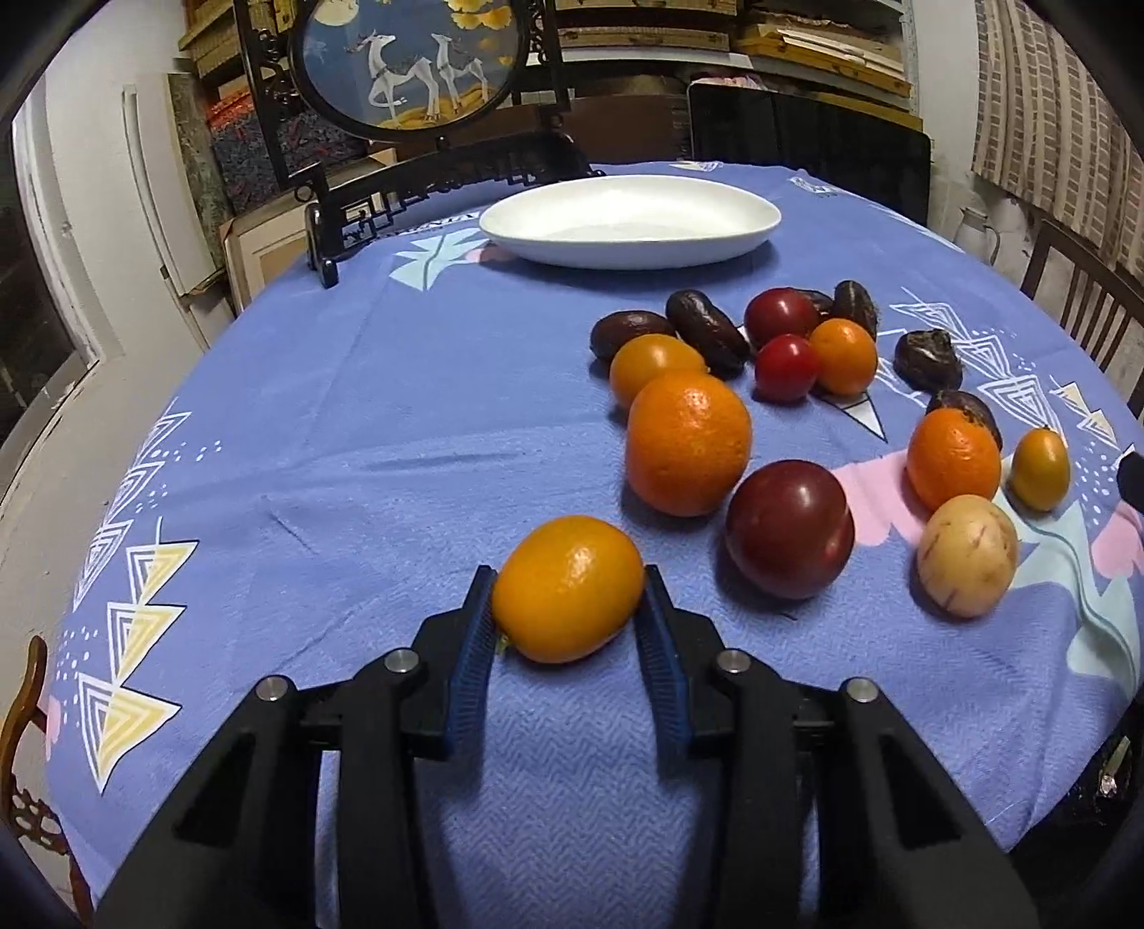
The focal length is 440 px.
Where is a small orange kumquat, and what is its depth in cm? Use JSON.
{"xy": [567, 588], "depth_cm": 10.0}
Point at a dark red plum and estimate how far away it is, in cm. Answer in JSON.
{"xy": [789, 527], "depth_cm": 10.3}
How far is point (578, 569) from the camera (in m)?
0.102
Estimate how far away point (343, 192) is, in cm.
38.7
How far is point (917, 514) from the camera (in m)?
0.132
